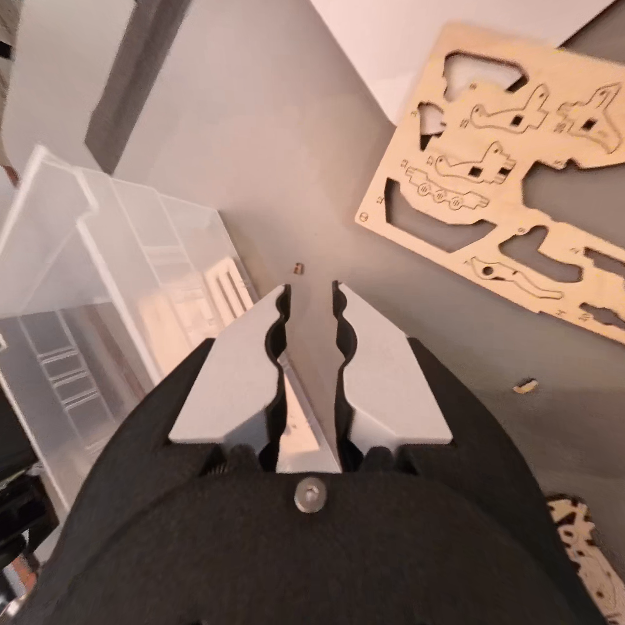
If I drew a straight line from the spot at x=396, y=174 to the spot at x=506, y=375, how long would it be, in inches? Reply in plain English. About 4.9 inches, straight-line.
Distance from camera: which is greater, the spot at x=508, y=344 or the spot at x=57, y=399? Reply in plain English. My answer is the spot at x=57, y=399.
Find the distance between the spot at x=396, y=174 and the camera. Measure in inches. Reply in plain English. Approximately 5.4 inches.
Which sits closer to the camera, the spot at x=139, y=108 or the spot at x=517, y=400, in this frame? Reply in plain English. The spot at x=517, y=400 is closer.
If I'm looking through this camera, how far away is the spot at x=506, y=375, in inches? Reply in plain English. It's 5.6 inches away.
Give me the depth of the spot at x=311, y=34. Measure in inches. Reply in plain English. About 5.8 inches.
